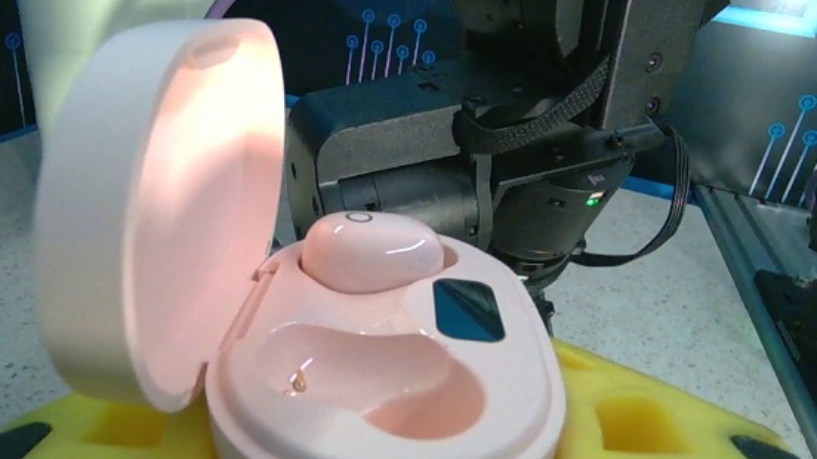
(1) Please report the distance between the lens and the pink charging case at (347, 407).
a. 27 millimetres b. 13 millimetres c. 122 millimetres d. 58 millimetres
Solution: d. 58 millimetres
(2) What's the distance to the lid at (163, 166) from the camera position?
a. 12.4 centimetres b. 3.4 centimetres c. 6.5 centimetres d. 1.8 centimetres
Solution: c. 6.5 centimetres
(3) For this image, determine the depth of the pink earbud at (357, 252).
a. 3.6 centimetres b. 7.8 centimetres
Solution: b. 7.8 centimetres
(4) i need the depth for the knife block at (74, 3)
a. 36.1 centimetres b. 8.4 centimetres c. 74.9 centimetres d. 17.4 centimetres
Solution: a. 36.1 centimetres
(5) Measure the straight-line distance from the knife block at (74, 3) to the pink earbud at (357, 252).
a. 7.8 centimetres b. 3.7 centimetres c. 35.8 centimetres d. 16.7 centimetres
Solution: c. 35.8 centimetres
